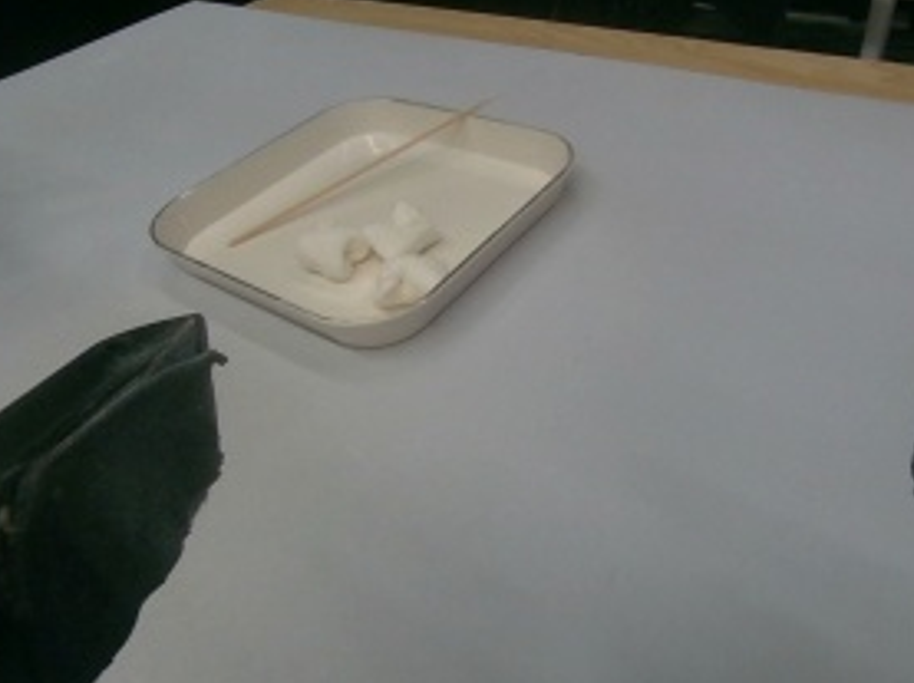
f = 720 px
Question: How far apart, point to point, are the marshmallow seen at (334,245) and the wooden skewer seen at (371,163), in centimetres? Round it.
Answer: It comes to 9 centimetres.

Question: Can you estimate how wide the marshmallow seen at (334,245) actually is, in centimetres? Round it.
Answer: Around 3 centimetres across.

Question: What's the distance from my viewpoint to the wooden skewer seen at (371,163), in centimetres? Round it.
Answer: That's 37 centimetres.

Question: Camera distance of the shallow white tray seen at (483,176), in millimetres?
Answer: The camera is 344 millimetres from the shallow white tray seen at (483,176).

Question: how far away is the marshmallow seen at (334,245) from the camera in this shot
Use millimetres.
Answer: The marshmallow seen at (334,245) sits about 296 millimetres away.

